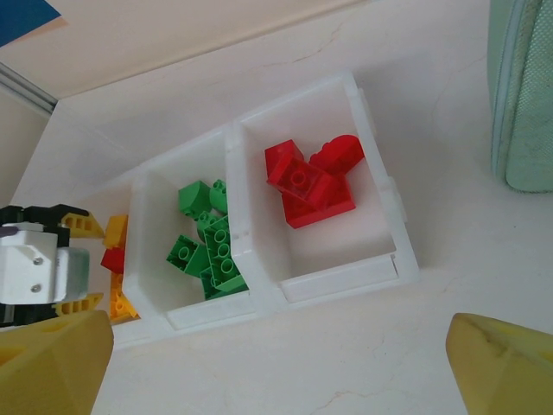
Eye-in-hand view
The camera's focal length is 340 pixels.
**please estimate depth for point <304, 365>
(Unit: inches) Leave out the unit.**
11.3

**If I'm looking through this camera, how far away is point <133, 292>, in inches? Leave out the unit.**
12.1

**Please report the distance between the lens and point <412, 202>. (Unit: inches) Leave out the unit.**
11.8

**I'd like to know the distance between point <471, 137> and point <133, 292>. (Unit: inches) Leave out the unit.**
13.1

